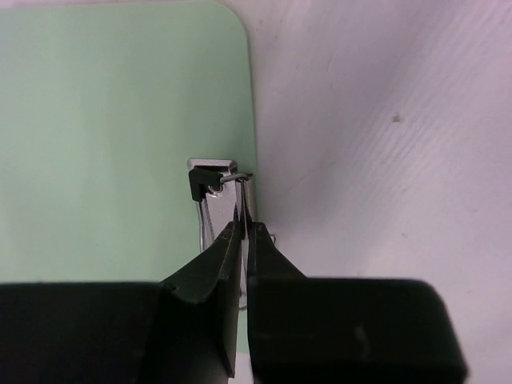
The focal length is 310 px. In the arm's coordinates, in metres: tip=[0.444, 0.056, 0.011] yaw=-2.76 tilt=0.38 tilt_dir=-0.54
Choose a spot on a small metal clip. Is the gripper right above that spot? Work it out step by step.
Small metal clip: at (228, 194)
Spot straight below the gripper: (250, 218)
Offset right in the image ~ -0.009 m
Offset up in the image ~ 0.018 m
Image right, in the arm's axes = (cos(yaw), sin(yaw)) = (cos(-2.76), sin(-2.76)) = (-0.928, -0.372)
Image up, in the arm's axes = (-sin(yaw), cos(yaw)) = (0.372, -0.928)
Move = offset right * image right + offset up * image up = -0.009 * (-0.928, -0.372) + 0.018 * (0.372, -0.928) = (0.015, -0.013) m
Target = tip + move = (0.444, 0.056) + (0.015, -0.013) = (0.459, 0.043) m
Distance to move = sqrt(0.015**2 + (-0.013)**2) = 0.01985 m
Lined up (within 0.02 m)? 0.01985 < 0.02, so yes
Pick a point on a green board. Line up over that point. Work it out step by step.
Green board: at (118, 92)
Spot straight below the gripper: (250, 218)
Offset right in the image ~ -0.057 m
Offset up in the image ~ 0.060 m
Image right, in the arm's axes = (cos(yaw), sin(yaw)) = (cos(-2.76), sin(-2.76)) = (-0.928, -0.372)
Image up, in the arm's axes = (-sin(yaw), cos(yaw)) = (0.372, -0.928)
Move = offset right * image right + offset up * image up = -0.057 * (-0.928, -0.372) + 0.060 * (0.372, -0.928) = (0.075, -0.034) m
Target = tip + move = (0.444, 0.056) + (0.075, -0.034) = (0.519, 0.022) m
Distance to move = sqrt(0.075**2 + (-0.034)**2) = 0.082 m
Lined up already (within 0.02 m)? 0.082 >= 0.02, so no
